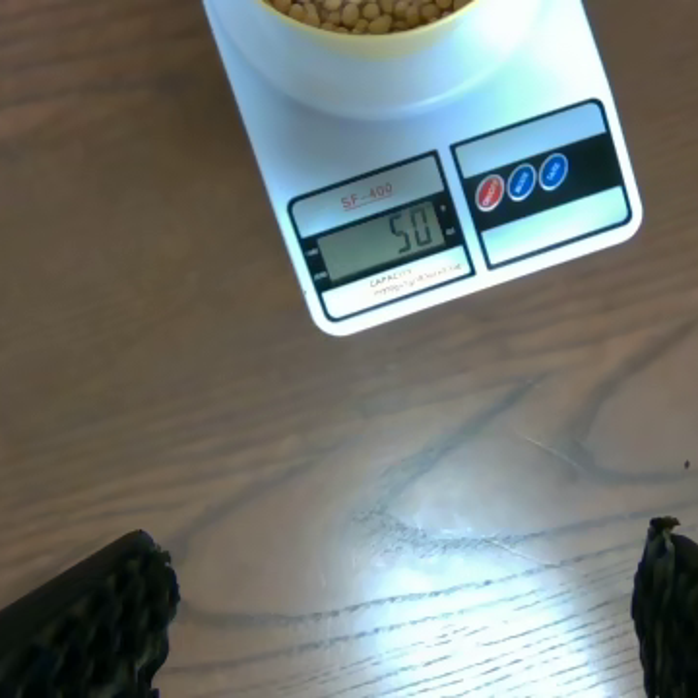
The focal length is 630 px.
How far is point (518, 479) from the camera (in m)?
0.292
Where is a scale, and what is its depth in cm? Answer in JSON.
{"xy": [559, 97], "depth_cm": 26.6}
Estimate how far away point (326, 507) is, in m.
0.291
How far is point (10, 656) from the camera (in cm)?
6.3
